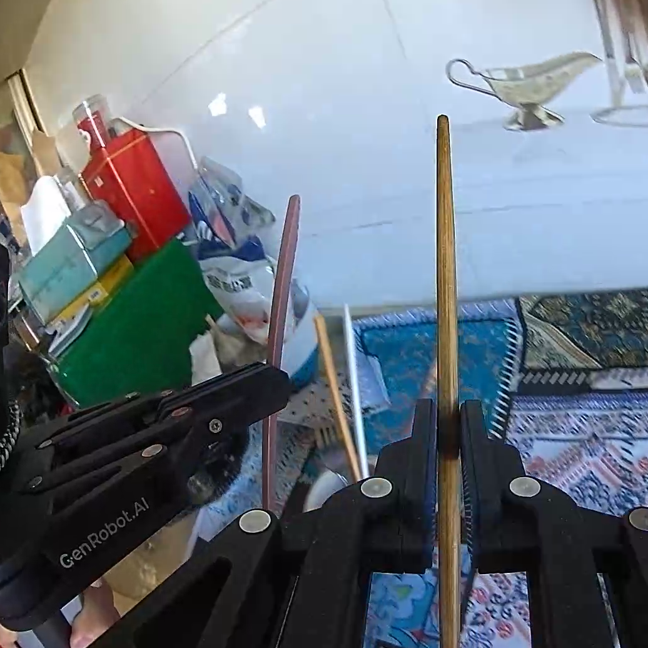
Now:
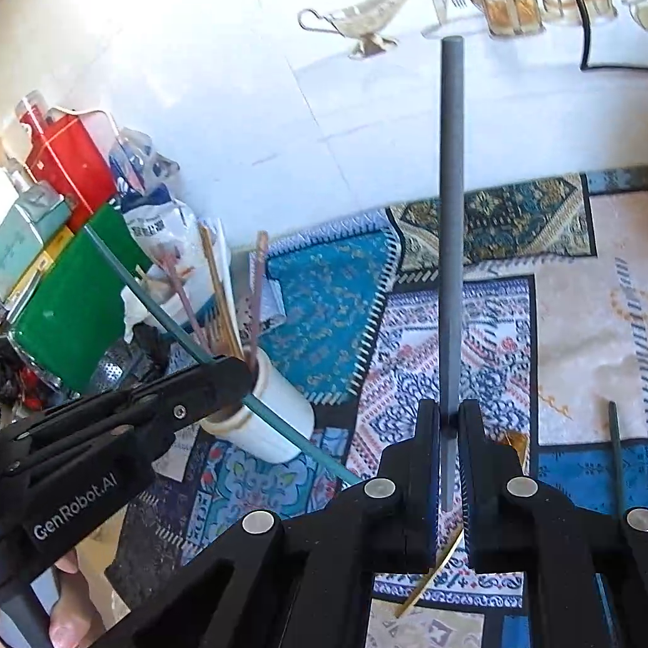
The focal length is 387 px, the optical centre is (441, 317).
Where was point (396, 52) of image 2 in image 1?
[560, 131]
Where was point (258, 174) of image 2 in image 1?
[367, 238]
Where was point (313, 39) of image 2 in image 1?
[463, 97]
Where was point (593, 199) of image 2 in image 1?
out of view
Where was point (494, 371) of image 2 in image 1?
[632, 493]
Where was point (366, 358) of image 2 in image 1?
hidden
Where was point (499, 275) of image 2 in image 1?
[632, 386]
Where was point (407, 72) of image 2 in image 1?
[568, 156]
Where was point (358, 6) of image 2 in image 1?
[523, 69]
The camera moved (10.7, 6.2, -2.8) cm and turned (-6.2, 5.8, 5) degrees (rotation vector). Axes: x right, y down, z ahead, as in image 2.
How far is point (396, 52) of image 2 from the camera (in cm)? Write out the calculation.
Match in image 1: (560, 131)
Lens distortion: too large to triangulate
Depth: about 32.8 cm
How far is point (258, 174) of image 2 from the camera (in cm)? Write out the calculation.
Match in image 1: (367, 238)
Lens distortion: too large to triangulate
Depth: about 46.9 cm
